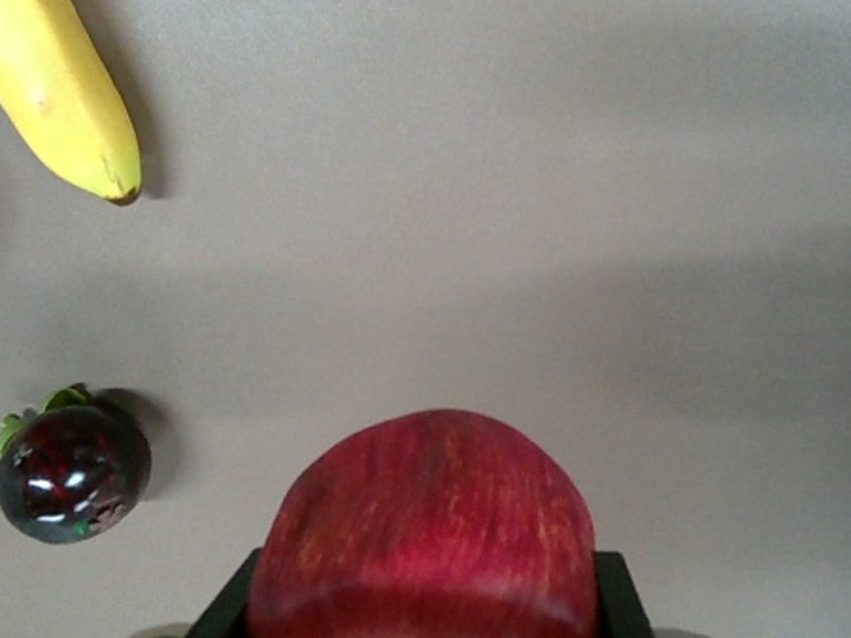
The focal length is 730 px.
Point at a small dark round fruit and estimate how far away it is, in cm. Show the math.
Pixel: (74, 467)
Endpoints: (43, 412), (103, 531)
Size in pixels = sqrt((103 - 43)^2 + (531 - 412)^2) = 133 px
Real size ≈ 5.7 cm
Depth = focal length * real size / size in pixels = 730 * 5.7 / 133 = 31.3 cm
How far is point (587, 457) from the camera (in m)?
0.343
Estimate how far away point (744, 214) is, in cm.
29.6
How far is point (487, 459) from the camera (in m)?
0.146
